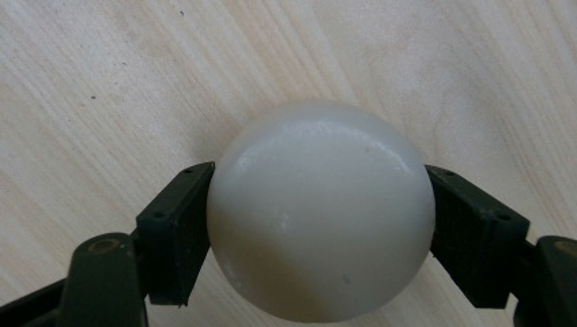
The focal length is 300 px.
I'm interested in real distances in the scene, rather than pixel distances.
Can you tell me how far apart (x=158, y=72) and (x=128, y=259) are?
0.07 meters

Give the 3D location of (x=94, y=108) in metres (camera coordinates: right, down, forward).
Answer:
(-0.070, -0.020, 0.106)

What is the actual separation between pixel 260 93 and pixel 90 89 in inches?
2.38

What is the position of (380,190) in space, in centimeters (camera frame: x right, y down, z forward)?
(2.4, 0.7, 7.7)

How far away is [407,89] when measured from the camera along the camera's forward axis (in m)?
0.11

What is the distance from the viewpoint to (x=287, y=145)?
0.245ft

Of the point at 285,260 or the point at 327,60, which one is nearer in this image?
the point at 285,260

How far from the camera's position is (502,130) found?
111 mm

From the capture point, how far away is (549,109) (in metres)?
0.11

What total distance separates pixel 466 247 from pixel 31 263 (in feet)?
0.51

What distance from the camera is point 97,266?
0.06 metres

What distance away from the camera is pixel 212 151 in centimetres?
11.1

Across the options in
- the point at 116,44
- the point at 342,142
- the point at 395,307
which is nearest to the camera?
the point at 342,142

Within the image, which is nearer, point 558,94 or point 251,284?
point 251,284

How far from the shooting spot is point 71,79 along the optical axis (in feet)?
0.34

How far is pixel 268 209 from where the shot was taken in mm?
78

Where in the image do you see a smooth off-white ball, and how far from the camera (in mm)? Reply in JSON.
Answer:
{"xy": [320, 210], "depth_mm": 77}

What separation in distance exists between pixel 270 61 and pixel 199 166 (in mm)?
45
